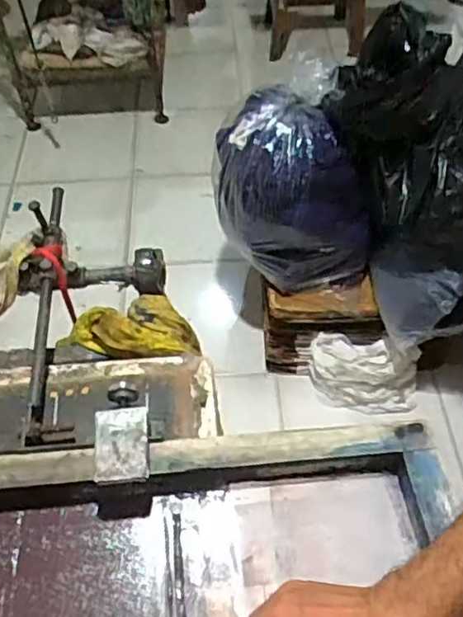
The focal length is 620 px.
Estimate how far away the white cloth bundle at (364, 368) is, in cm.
150.8
